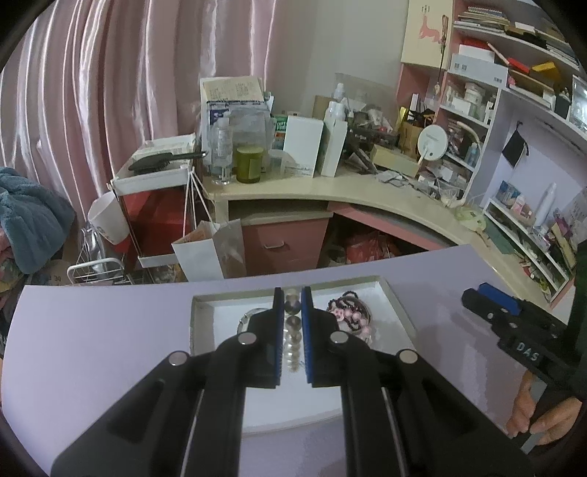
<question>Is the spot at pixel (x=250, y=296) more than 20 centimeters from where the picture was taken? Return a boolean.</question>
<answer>true</answer>
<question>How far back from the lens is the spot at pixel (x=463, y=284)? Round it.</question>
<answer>39 centimeters</answer>
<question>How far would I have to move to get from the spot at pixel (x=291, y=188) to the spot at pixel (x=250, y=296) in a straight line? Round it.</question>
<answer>40 centimeters</answer>
